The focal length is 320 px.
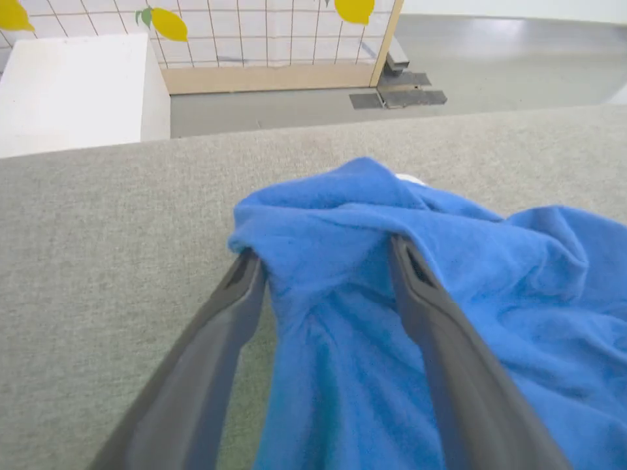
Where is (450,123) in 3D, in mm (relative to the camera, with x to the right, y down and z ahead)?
(105, -86, 241)

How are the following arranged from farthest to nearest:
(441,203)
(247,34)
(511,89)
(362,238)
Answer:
(511,89), (247,34), (441,203), (362,238)

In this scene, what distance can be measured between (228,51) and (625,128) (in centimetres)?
61.5

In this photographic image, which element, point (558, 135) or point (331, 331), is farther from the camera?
point (558, 135)

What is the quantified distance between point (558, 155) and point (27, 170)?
35.2cm

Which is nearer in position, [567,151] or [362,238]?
[362,238]

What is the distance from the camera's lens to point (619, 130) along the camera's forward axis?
0.861ft

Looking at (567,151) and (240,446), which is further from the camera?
(567,151)

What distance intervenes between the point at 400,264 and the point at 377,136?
0.148 m

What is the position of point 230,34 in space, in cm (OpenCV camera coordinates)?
(-15.5, -37.3, 57.6)

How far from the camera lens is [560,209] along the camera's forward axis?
154 millimetres

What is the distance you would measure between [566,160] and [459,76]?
71.6 cm

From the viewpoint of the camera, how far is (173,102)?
66.9cm

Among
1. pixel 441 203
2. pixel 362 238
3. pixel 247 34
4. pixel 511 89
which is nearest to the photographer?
pixel 362 238

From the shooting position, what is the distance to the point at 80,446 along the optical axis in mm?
117

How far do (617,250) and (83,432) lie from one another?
0.256m

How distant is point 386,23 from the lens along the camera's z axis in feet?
2.015

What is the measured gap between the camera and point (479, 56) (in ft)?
2.833

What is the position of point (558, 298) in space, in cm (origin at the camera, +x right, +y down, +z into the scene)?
(11.5, 3.0, 14.7)

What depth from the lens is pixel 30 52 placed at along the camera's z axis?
49.7cm

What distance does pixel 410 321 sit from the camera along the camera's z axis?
0.087 m

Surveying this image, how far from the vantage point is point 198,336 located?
74mm

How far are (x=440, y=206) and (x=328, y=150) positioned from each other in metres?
0.090
